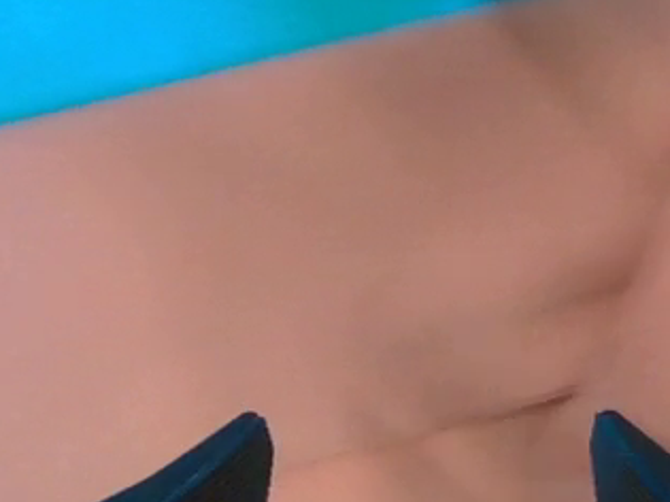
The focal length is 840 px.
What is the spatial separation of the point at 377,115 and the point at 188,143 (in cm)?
4.9

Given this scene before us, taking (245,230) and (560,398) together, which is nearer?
(560,398)

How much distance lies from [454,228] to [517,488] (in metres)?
0.06

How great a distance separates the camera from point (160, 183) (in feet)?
0.71

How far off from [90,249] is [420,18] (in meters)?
0.10

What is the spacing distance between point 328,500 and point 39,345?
88 mm

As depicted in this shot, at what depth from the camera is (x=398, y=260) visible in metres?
0.19

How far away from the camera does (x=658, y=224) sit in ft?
0.56

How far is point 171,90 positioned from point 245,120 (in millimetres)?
21

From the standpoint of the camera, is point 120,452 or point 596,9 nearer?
point 596,9

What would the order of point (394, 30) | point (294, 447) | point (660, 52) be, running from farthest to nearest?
point (294, 447), point (394, 30), point (660, 52)

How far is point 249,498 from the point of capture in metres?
0.14

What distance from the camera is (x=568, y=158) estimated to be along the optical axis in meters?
0.17

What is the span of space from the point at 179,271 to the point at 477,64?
9.0 centimetres

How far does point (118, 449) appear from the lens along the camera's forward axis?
0.23 m

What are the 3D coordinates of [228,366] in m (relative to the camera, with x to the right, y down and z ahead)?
(-0.026, 0.029, 0.215)

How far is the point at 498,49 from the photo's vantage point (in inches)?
7.11

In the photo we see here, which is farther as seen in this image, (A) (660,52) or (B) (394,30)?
(B) (394,30)

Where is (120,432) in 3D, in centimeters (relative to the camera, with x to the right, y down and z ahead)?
(-5.6, 4.8, 22.7)

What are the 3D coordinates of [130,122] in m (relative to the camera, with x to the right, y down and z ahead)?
(-0.049, -0.031, 0.217)

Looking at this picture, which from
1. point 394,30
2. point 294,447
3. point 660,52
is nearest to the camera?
point 660,52

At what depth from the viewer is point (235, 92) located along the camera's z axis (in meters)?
0.21

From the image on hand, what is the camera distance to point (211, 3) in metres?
0.21
